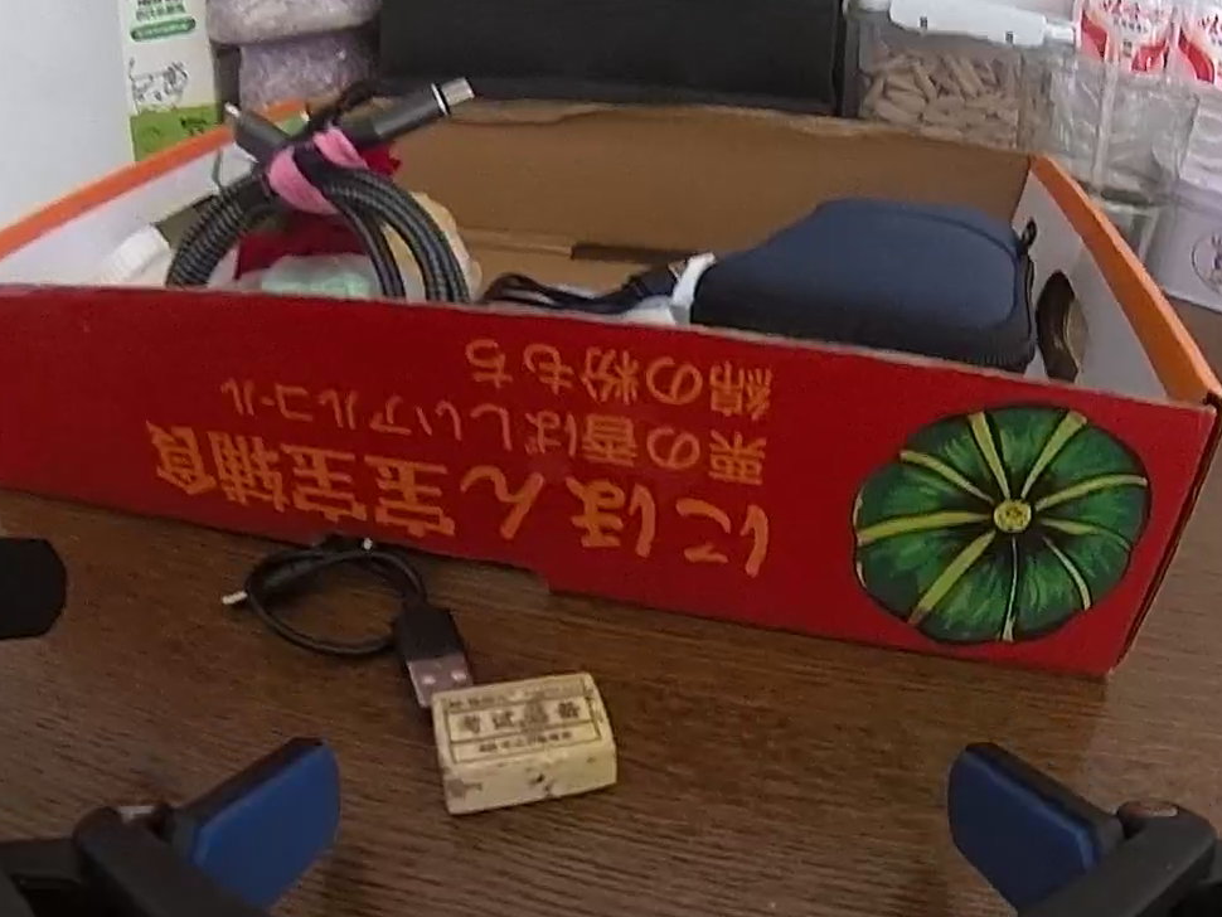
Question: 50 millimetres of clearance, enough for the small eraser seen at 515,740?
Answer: Yes.

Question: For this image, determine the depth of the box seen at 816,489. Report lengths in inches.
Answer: I'd say 7.1 inches.

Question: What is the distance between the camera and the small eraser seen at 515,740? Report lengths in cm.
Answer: The small eraser seen at 515,740 sits about 16.3 centimetres away.

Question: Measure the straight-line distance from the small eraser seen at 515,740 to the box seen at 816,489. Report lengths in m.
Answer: 0.074 metres

